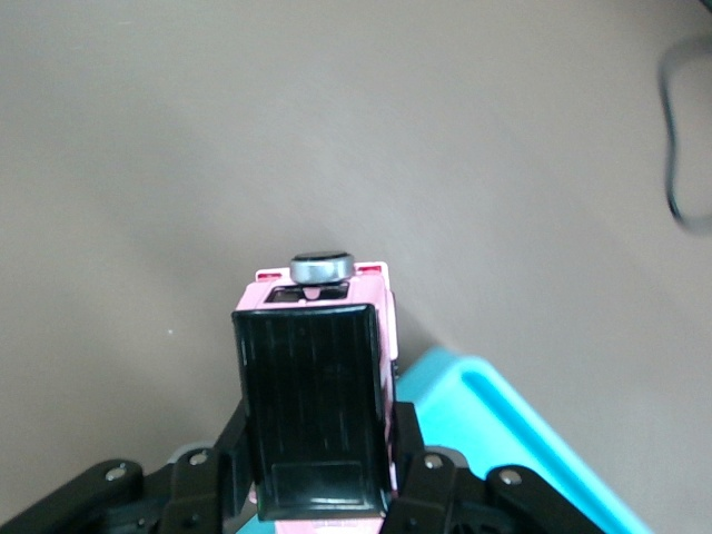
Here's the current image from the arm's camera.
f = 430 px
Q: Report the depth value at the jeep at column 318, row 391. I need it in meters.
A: ~0.125 meters
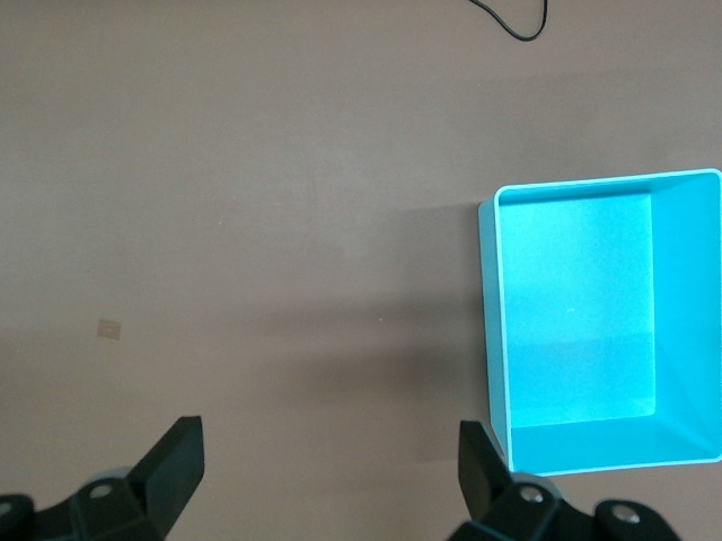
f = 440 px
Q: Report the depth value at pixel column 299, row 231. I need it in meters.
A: ~0.556 meters
